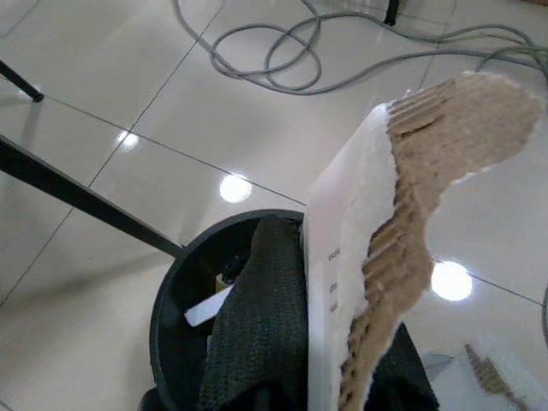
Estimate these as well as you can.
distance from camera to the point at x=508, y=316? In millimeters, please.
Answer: around 549 millimeters
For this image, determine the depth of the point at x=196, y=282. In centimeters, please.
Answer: around 44.0 centimeters
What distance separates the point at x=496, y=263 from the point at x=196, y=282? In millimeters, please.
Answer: around 496 millimeters
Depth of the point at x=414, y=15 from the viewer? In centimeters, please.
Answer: around 81.1 centimeters
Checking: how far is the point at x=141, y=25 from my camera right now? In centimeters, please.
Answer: around 89.8 centimeters
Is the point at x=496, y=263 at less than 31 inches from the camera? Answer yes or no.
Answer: yes
